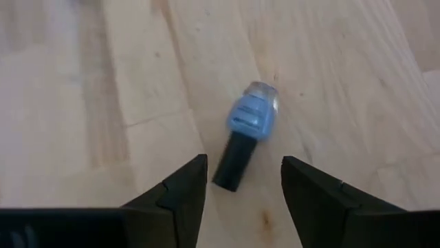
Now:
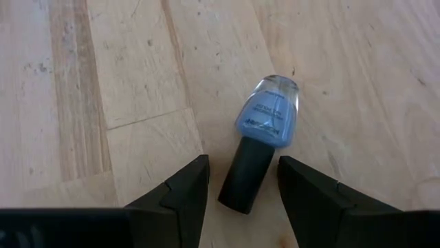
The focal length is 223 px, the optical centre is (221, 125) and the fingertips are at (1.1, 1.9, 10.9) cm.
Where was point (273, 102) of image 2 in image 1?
[256, 104]
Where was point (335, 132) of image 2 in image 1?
[309, 127]
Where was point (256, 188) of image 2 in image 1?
[242, 171]
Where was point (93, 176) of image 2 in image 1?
[116, 163]
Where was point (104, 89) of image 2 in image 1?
[122, 94]
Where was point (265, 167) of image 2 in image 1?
[249, 154]
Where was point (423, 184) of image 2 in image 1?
[382, 169]
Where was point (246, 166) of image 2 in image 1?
[235, 154]
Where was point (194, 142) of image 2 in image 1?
[194, 136]
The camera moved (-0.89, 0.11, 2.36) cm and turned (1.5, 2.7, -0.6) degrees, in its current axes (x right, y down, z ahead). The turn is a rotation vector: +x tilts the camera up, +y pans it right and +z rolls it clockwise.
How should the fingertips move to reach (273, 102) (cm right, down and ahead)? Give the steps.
Match in image 1: (256, 104)
Lens distortion: small
Without the rotation = (256, 104) rotated by (-1.5, -2.7, 0.6) degrees = (245, 110)
Shift in x = 245 - 273 = -28 px
Pixels from centre = 245 - 221 = 24 px
Depth = (focal length · move right - pixels from centre · move ahead) / shift = (223 · (-0.89) - 24 · 2.36) / (-28) = (-198.47 - 56.64) / (-28) = -255.11 / (-28) = 9.1 cm
Right of the camera = (x - centre x) · depth / focal length = (273 - 221) · 9.1 / 223 = 2.1 cm
Down from the camera = (y - centre y) · depth / focal length = (102 - 125) · 9.1 / 223 = -0.9 cm
Offset = (right, down, depth) - fingertips = (2.1, -0.9, 9.1) - (1.1, 1.9, 10.9) = (1.0, -2.8, -1.8) cm
Would closing now pinch that exact spot? no
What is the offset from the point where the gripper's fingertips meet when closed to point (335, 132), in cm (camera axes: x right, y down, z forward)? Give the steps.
Match in image 1: (309, 127)
Lens distortion: small
Without the rotation = (309, 127) rotated by (-1.5, -2.7, 0.6) degrees = (297, 134)
Shift in x = 297 - 335 = -38 px
Pixels from centre = 297 - 221 = 76 px
Depth = (focal length · move right - pixels from centre · move ahead) / shift = (223 · (-0.89) - 76 · 2.36) / (-38) = (-198.47 - 179.36) / (-38) = -377.83 / (-38) = 9.9 cm
Right of the camera = (x - centre x) · depth / focal length = (335 - 221) · 9.9 / 223 = 5.1 cm
Down from the camera = (y - centre y) · depth / focal length = (132 - 125) · 9.9 / 223 = 0.3 cm
Offset = (right, down, depth) - fingertips = (5.1, 0.3, 9.9) - (1.1, 1.9, 10.9) = (4.0, -1.6, -1.0) cm
Would closing now pinch that exact spot? maybe
